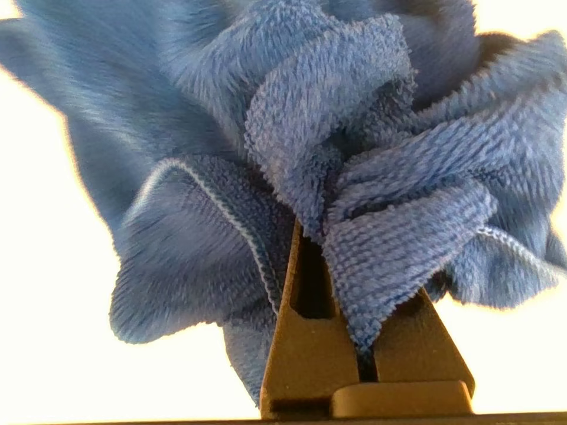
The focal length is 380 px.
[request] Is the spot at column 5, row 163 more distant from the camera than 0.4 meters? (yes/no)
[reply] no
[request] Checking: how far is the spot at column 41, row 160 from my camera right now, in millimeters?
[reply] I'd estimate 167 millimeters.
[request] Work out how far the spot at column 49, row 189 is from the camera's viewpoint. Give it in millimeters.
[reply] The spot at column 49, row 189 sits about 169 millimeters away.
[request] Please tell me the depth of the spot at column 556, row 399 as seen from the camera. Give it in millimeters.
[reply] It's roughly 208 millimeters from the lens.
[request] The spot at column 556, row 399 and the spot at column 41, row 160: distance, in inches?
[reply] About 11.6 inches, straight-line.
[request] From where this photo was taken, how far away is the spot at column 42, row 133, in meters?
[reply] Approximately 0.166 meters.
